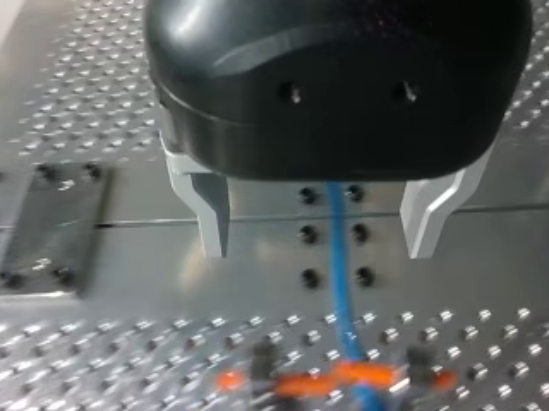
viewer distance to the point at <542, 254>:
11 in
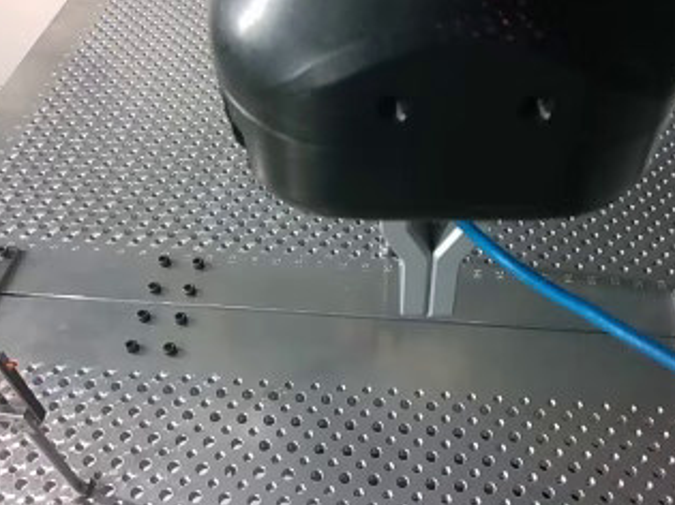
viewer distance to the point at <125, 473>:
18 in
